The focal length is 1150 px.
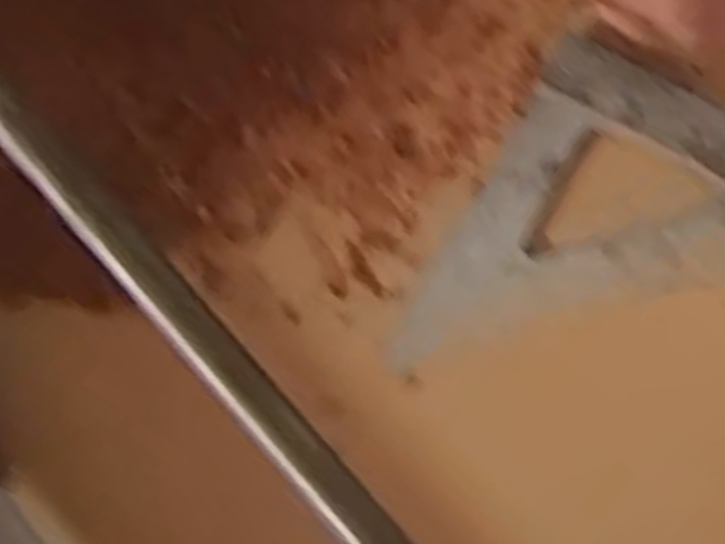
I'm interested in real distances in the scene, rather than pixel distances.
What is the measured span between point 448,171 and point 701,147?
121 mm

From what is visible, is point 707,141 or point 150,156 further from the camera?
point 150,156

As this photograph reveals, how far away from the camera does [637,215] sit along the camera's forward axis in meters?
0.518

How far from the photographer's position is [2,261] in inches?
22.75

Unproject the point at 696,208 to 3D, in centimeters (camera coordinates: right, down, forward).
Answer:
(15.3, -2.9, 51.0)

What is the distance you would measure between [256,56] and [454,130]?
0.327ft

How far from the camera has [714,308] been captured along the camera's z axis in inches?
21.22

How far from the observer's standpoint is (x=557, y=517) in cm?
53.1

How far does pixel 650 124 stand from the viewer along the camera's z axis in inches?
20.24

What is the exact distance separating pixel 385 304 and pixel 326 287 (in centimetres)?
2.9

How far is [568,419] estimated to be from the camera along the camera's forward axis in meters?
0.538

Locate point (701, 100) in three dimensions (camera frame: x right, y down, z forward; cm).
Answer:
(15.6, -7.9, 50.9)

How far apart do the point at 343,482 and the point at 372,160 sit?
0.216 m

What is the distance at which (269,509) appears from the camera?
2.320 ft

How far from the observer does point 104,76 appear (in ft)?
1.851

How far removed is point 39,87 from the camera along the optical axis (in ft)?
1.832

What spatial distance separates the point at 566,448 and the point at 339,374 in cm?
11.0

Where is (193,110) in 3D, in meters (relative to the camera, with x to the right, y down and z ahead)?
(-0.075, -0.076, 0.562)

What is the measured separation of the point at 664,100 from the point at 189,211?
0.226 m
